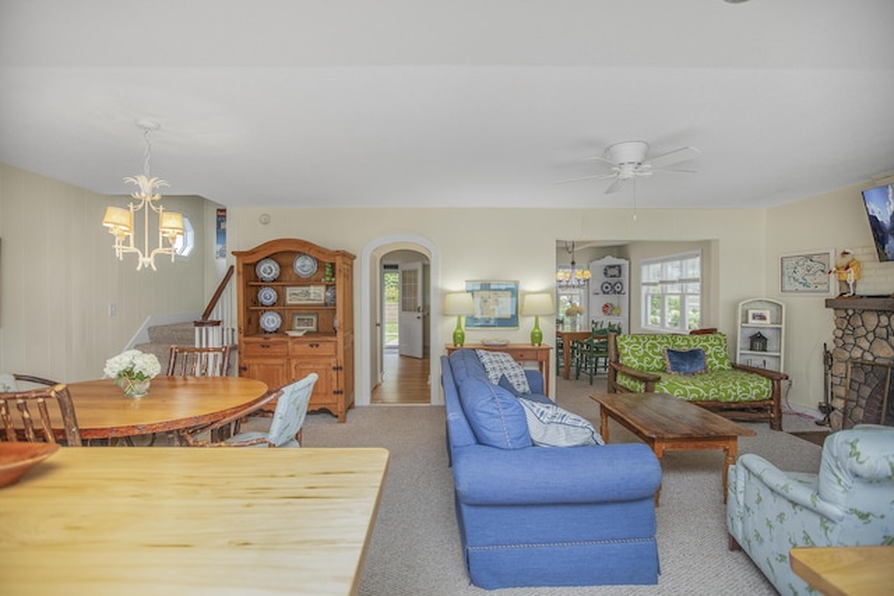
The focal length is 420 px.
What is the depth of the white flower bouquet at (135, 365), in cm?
252.0
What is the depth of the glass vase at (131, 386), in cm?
253.3
